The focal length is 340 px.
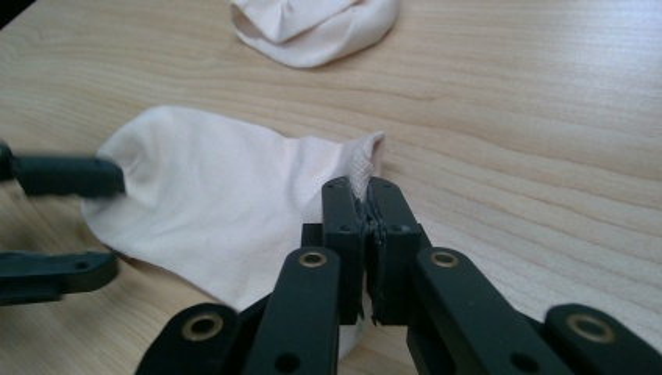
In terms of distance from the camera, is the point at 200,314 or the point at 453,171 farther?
the point at 453,171

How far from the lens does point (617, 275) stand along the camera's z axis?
0.348ft

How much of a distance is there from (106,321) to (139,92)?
0.153 m

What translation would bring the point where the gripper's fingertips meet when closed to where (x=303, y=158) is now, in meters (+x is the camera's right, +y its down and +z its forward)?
(-0.021, -0.020, 0.043)

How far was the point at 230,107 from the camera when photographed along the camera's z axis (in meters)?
0.198

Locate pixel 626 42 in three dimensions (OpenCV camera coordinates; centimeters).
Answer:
(13.0, -6.3, 14.8)

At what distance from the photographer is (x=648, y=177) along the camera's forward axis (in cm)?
11.8

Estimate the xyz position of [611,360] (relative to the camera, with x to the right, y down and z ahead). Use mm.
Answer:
(40, 25, 48)

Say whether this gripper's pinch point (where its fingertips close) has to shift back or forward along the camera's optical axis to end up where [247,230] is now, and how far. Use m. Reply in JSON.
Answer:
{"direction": "forward", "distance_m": 0.022}

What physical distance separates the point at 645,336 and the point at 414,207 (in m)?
0.077

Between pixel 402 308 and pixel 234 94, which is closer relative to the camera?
pixel 402 308

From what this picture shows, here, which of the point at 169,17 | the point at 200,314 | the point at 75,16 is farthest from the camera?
the point at 75,16

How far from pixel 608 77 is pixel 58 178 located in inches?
9.57

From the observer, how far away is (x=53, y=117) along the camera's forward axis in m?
0.245

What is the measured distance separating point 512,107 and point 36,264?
0.646 ft

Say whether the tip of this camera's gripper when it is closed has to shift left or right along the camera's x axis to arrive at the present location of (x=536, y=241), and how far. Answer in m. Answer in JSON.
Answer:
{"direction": "right", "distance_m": 0.063}

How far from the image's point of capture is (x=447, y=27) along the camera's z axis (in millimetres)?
183

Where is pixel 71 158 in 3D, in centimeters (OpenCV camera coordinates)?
(-11.8, -1.3, 15.3)

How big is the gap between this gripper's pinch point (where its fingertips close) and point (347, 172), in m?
0.016

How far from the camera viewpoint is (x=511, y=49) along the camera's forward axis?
16.3 cm

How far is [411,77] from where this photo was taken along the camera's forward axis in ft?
0.563

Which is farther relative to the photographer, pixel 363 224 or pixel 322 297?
pixel 363 224

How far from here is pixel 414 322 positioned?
7.5 centimetres

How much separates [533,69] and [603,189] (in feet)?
0.212

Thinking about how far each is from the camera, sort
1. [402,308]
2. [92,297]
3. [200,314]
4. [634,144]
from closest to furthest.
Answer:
[200,314]
[402,308]
[634,144]
[92,297]

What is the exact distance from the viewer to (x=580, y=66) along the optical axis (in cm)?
14.9

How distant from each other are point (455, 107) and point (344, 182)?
0.081 meters
